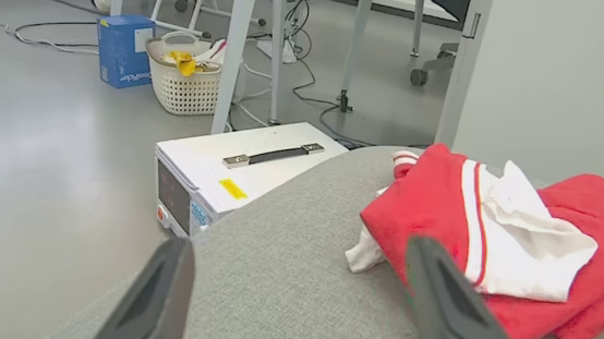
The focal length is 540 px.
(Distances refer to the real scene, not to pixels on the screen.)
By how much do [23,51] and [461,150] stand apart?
148.0cm

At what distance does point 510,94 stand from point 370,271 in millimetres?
478

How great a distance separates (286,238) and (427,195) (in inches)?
3.89

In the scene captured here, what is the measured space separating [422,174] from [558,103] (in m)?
0.42

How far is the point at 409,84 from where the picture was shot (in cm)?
186.2

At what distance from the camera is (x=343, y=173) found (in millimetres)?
476

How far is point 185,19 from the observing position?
219.8 cm

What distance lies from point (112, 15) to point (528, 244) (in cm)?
148.5

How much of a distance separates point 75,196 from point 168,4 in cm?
139.4

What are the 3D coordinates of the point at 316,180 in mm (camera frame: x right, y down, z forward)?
(13, 10, 463)

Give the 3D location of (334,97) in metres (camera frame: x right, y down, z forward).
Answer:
(0.097, -0.217, 1.659)

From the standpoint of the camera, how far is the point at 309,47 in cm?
209.3

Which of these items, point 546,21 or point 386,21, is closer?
point 546,21

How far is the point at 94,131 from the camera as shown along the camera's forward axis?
1.27 meters

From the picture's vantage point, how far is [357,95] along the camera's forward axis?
1.72 meters

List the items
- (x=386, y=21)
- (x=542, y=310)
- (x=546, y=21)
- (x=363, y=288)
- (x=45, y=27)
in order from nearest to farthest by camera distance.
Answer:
(x=542, y=310), (x=363, y=288), (x=546, y=21), (x=45, y=27), (x=386, y=21)

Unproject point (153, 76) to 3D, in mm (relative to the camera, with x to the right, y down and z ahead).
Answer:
(-383, -237, 1381)

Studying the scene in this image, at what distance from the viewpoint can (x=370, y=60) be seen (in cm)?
207.7

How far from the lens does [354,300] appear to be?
0.30 meters

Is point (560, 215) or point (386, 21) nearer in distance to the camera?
point (560, 215)

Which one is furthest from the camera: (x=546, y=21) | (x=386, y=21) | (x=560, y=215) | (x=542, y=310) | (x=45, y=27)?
(x=386, y=21)

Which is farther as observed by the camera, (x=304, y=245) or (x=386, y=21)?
(x=386, y=21)

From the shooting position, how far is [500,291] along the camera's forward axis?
28.5 centimetres
